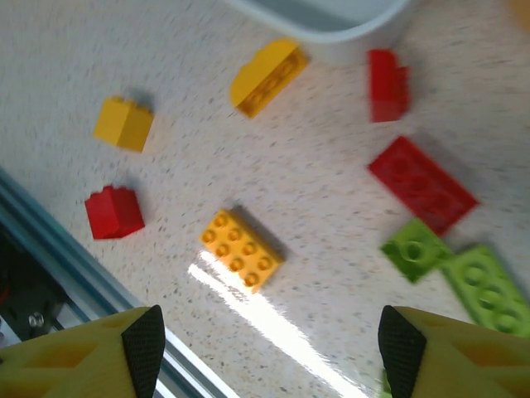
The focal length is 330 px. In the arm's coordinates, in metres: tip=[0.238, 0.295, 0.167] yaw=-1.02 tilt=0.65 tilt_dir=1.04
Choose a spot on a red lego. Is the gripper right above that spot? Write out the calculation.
Red lego: pixel (433, 195)
Spot straight below the gripper: (340, 269)
Error right in the picture ≈ 0.062 m
Error up in the picture ≈ 0.049 m
Picture right, in the arm's axes = (cos(yaw), sin(yaw)) = (cos(-1.02), sin(-1.02)) = (0.523, -0.852)
Picture up, in the arm's axes = (-sin(yaw), cos(yaw)) = (0.852, 0.523)
Move = error right × picture right + error up × picture up = 0.062 × (0.523, -0.852) + 0.049 × (0.852, 0.523) = (0.074, -0.027) m
Target = tip + move = (0.238, 0.295) + (0.074, -0.027) = (0.312, 0.268) m
Distance to move = √(0.074² + (-0.027)²) = 0.079 m
Lined up (within 0.02 m)? 0.079 ≥ 0.02, so no
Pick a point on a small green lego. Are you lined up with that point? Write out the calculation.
Small green lego: pixel (415, 249)
Spot straight below the gripper: (340, 269)
Error right in the picture ≈ 0.050 m
Error up in the picture ≈ 0.015 m
Picture right, in the arm's axes = (cos(yaw), sin(yaw)) = (cos(-1.02), sin(-1.02)) = (0.523, -0.852)
Picture up, in the arm's axes = (-sin(yaw), cos(yaw)) = (0.852, 0.523)
Move = error right × picture right + error up × picture up = 0.050 × (0.523, -0.852) + 0.015 × (0.852, 0.523) = (0.039, -0.035) m
Target = tip + move = (0.238, 0.295) + (0.039, -0.035) = (0.277, 0.260) m
Distance to move = √(0.039² + (-0.035)²) = 0.052 m
Lined up (within 0.02 m)? 0.052 ≥ 0.02, so no
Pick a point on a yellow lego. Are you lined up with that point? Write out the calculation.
Yellow lego: pixel (278, 62)
Spot straight below the gripper: (340, 269)
Error right in the picture ≈ -0.035 m
Error up in the picture ≈ 0.148 m
Picture right, in the arm's axes = (cos(yaw), sin(yaw)) = (cos(-1.02), sin(-1.02)) = (0.523, -0.852)
Picture up, in the arm's axes = (-sin(yaw), cos(yaw)) = (0.852, 0.523)
Move = error right × picture right + error up × picture up = -0.035 × (0.523, -0.852) + 0.148 × (0.852, 0.523) = (0.108, 0.107) m
Target = tip + move = (0.238, 0.295) + (0.108, 0.107) = (0.346, 0.402) m
Distance to move = √(0.108² + 0.107²) = 0.152 m
Lined up (within 0.02 m)? 0.152 ≥ 0.02, so no
